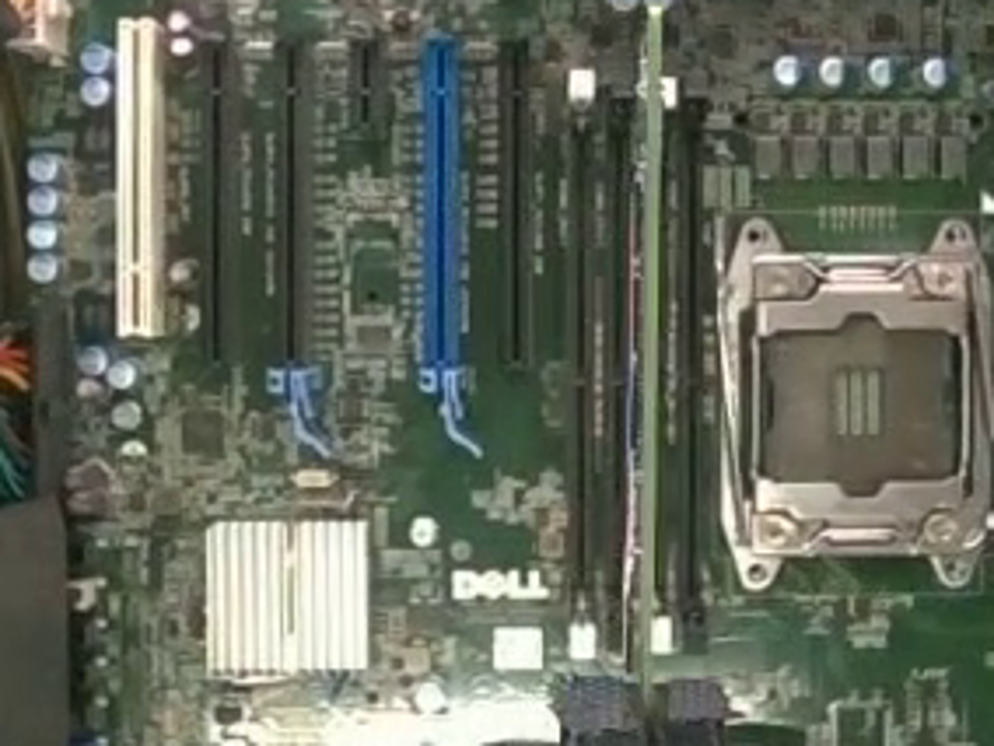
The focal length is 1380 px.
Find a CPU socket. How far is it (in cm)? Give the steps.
Pixel: (862, 450)
Opposite edges: (864, 253), (864, 558)
Size in pixels = 558 - 253 = 305 px
Physical size ≈ 8.5 cm
Distance = focal length · physical size / size in pixels = 1380 · 8.5 / 305 = 38.5 cm
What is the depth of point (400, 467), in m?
0.387
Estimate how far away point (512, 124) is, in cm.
37.9
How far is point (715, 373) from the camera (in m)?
0.388
